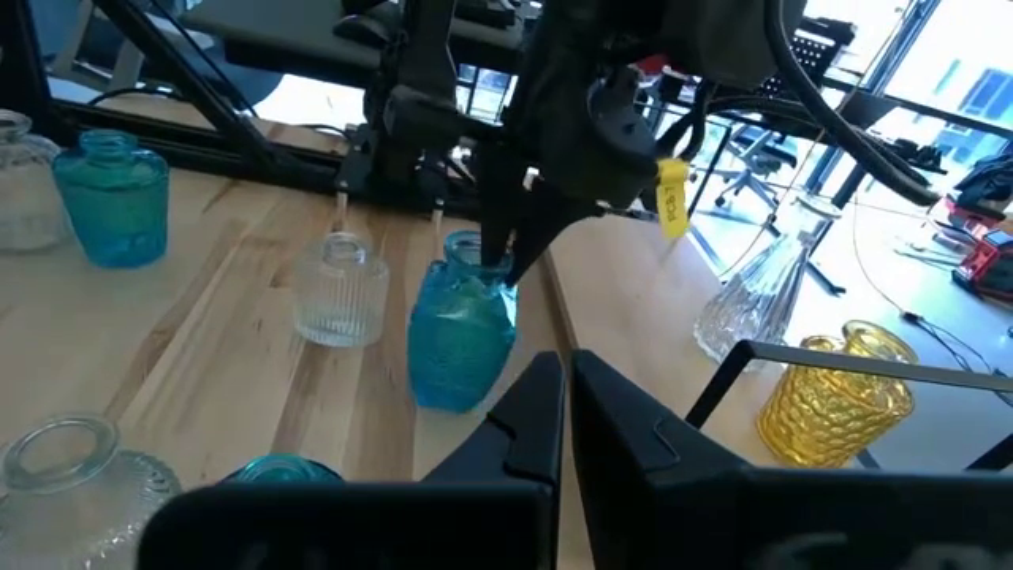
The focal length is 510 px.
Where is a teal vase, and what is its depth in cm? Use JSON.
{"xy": [461, 336], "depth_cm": 32.4}
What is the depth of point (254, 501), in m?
0.034
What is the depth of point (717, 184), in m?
3.591
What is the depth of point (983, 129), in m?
3.877
